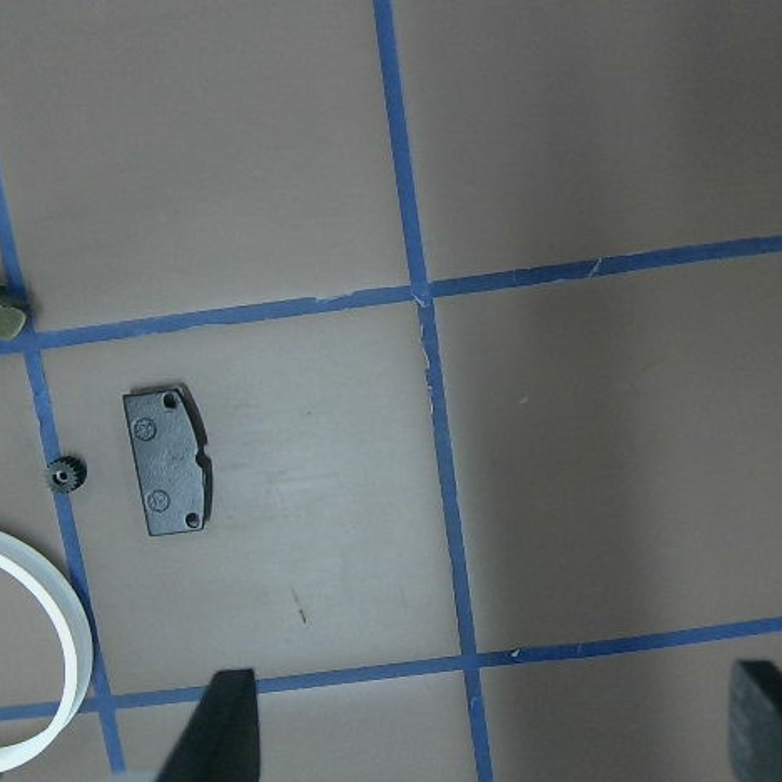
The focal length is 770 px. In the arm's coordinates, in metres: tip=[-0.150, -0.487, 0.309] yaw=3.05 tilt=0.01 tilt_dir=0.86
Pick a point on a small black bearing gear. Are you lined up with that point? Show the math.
Small black bearing gear: at (64, 475)
Spot straight below the gripper: (455, 434)
Gap right in the image ≈ -0.239 m
Gap up in the image ≈ -0.019 m
Image right, in the arm's axes = (cos(yaw), sin(yaw)) = (cos(3.05), sin(3.05)) = (-0.996, 0.091)
Image up, in the arm's axes = (-sin(yaw), cos(yaw)) = (-0.091, -0.996)
Move = gap right * image right + gap up * image up = -0.239 * (-0.996, 0.091) + (-0.019) * (-0.091, -0.996) = (0.240, -0.003) m
Target = tip + move = (-0.150, -0.487) + (0.240, -0.003) = (0.090, -0.490) m
Length of the move = sqrt(0.240^2 + (-0.003)^2) = 0.240 m
Lined up (within 0.02 m)? 0.240 >= 0.02, so no
